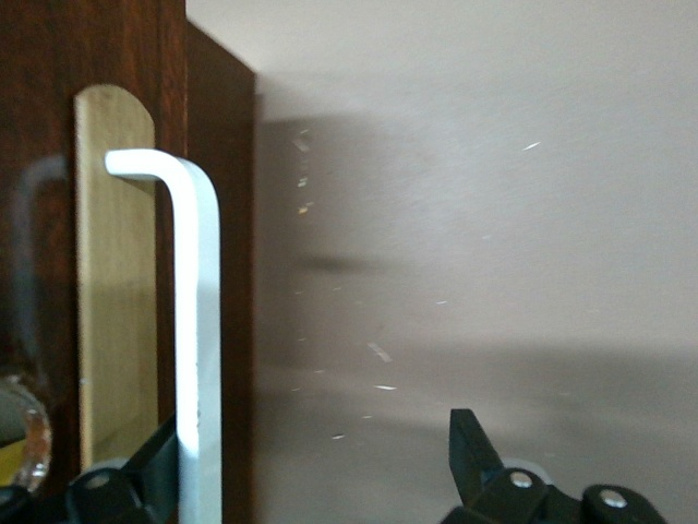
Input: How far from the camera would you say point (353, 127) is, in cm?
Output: about 26.1 cm
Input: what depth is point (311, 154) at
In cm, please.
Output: about 27.0 cm
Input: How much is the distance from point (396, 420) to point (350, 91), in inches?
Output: about 8.1 in
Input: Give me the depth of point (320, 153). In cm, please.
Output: about 26.8 cm
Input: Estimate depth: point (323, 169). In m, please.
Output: about 0.268 m
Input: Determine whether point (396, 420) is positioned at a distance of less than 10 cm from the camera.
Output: no
